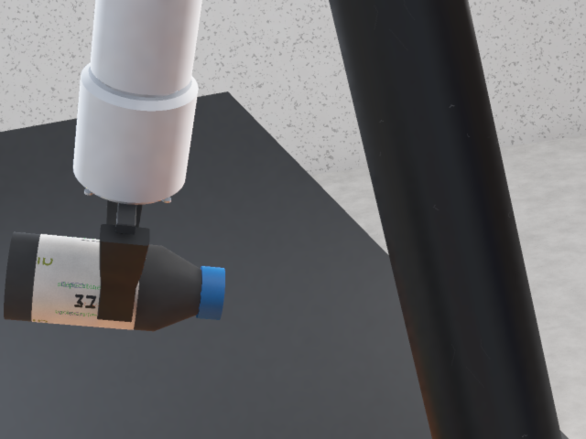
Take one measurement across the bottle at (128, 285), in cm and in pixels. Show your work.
Real span ≈ 11.9 cm
Edge pixels: (6, 275), (224, 294)
Span in pixels = √((224 − 6)² + (294 − 275)²) = 219 px
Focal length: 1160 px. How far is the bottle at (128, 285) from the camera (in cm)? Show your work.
Depth = focal length × real span / span in pixels = 1160 × 11.9 / 219 = 63.0 cm
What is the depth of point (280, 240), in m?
1.245
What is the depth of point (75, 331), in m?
1.077
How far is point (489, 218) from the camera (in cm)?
41.5
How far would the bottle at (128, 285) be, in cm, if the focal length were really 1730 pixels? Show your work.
Depth = focal length × real span / span in pixels = 1730 × 11.9 / 219 = 94.0 cm
